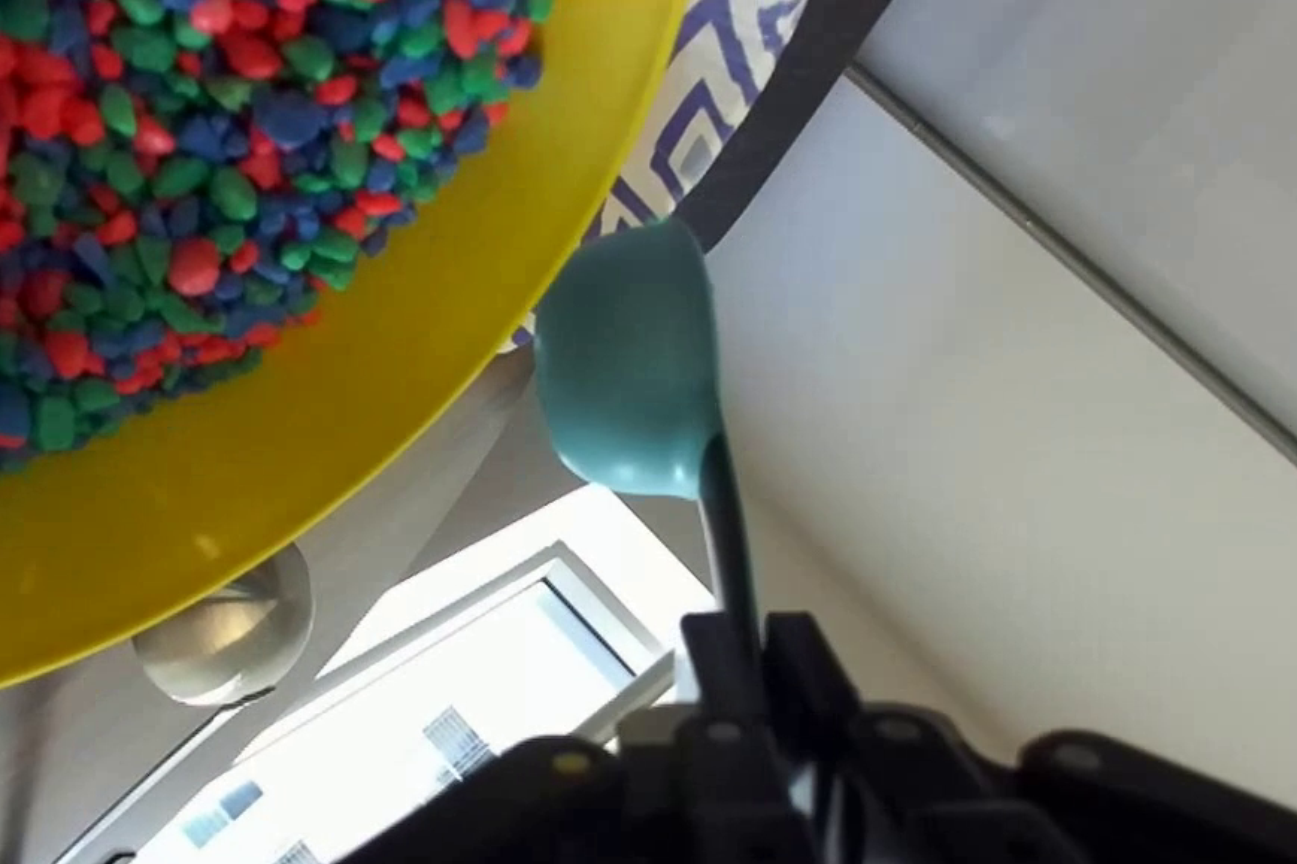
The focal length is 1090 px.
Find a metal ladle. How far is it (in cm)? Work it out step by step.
Location: (221, 651)
Edge pixels: (159, 687), (312, 597)
Span in the image = √((312 − 159)² + (687 − 597)²) = 178 px
Physical span ≈ 5.9 cm
Depth = focal length × physical span / span in the image = 1090 × 5.9 / 178 = 36.1 cm
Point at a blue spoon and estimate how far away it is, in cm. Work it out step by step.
Location: (626, 315)
Edge pixels: (562, 458), (726, 435)
Span in the image = √((726 − 562)² + (458 − 435)²) = 166 px
Physical span ≈ 3.1 cm
Depth = focal length × physical span / span in the image = 1090 × 3.1 / 166 = 20.4 cm
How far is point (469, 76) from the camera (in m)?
0.174
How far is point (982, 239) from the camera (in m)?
1.462
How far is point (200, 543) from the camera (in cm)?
22.6
